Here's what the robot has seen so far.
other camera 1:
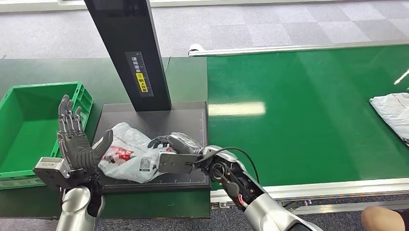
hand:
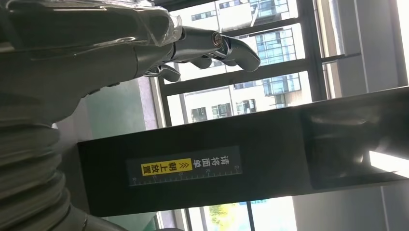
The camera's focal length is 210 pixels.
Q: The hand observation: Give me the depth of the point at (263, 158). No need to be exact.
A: 30 cm
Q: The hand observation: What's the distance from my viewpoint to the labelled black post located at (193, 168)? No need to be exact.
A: 33 cm
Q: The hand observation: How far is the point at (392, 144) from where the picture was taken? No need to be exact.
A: 27 cm
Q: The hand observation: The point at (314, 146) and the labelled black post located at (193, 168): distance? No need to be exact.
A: 18 cm
